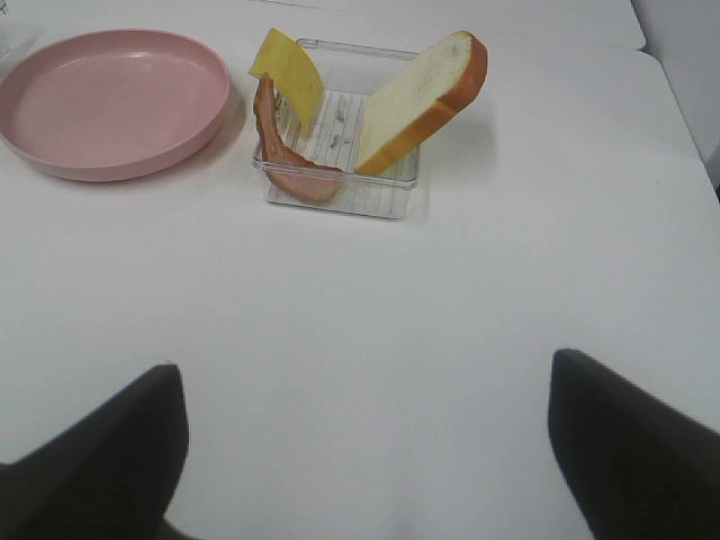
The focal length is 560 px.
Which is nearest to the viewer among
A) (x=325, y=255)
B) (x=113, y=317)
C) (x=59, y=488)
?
(x=59, y=488)

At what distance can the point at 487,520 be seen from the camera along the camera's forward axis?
32.9 cm

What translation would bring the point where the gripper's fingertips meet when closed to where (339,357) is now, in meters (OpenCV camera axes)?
(-0.015, 0.043, 0.269)

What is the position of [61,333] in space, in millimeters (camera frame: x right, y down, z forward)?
(-205, 57, 390)

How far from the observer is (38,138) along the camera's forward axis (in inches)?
19.66

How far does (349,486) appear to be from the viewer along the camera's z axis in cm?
33.6

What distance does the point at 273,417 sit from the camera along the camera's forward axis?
360mm

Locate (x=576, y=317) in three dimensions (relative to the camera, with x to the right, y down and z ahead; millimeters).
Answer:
(161, 50, 423)

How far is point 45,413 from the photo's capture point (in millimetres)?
354

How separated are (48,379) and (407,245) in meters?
0.271

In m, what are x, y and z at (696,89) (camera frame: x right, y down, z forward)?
(0.340, -0.163, 0.575)

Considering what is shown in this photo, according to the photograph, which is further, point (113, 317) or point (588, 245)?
point (588, 245)

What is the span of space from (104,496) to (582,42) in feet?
2.356

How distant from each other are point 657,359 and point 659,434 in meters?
0.365

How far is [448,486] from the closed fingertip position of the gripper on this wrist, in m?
0.251

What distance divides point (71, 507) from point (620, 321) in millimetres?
419

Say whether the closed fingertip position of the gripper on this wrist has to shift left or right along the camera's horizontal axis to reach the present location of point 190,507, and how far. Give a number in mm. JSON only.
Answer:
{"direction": "left", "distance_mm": 97}

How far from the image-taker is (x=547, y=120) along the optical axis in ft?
1.882

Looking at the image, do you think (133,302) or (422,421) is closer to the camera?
(422,421)

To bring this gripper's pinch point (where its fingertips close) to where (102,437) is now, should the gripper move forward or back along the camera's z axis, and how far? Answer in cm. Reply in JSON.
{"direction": "back", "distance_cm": 3.3}

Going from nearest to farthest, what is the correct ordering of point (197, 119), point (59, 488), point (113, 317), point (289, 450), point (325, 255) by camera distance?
1. point (59, 488)
2. point (289, 450)
3. point (113, 317)
4. point (325, 255)
5. point (197, 119)

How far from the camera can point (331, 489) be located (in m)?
0.334

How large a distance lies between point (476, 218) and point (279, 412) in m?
0.233

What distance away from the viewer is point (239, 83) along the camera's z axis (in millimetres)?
582

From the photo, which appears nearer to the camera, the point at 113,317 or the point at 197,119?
the point at 113,317

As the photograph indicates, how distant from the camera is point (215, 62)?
555 millimetres

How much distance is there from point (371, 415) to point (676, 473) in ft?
0.982
